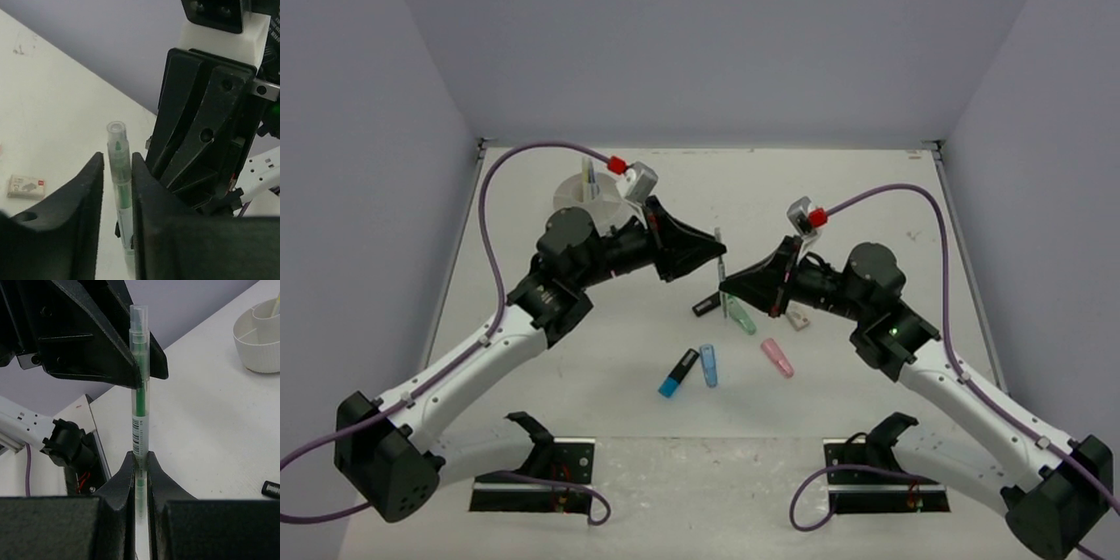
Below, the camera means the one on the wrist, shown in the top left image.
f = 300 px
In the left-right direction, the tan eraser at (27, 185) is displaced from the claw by 15.3 cm to the left.
